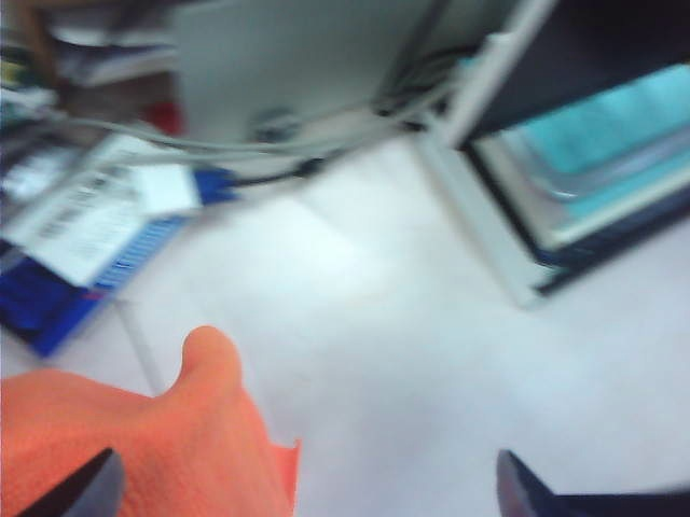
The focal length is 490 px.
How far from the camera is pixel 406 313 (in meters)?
0.451

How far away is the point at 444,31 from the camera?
47.5cm

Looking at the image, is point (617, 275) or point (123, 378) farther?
point (617, 275)

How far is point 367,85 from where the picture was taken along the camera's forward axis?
505mm

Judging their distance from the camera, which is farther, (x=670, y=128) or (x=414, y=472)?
(x=670, y=128)

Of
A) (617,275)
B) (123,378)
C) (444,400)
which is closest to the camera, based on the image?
(123,378)

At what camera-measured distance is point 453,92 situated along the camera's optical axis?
479 mm

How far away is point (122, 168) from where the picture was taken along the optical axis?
16.22 inches

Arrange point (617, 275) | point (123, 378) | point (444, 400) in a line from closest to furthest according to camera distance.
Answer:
1. point (123, 378)
2. point (444, 400)
3. point (617, 275)

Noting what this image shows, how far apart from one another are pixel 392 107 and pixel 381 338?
24.7 centimetres

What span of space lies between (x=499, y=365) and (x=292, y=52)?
1.089 ft

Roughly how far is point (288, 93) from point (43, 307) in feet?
0.887

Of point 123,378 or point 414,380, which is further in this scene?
point 414,380

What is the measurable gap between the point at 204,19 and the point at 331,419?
31.4 centimetres

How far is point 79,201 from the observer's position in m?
0.398

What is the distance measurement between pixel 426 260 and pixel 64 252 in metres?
0.311

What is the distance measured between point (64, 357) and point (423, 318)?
295mm

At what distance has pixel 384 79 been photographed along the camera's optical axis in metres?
0.509

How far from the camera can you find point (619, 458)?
1.455ft

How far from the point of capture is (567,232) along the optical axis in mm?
441

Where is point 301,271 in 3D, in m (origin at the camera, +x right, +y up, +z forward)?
(-0.048, -0.011, 0.444)

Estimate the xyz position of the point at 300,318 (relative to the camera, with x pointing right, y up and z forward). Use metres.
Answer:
(-0.047, -0.051, 0.426)

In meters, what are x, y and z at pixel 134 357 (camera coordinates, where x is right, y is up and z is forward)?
(-0.172, -0.076, 0.384)
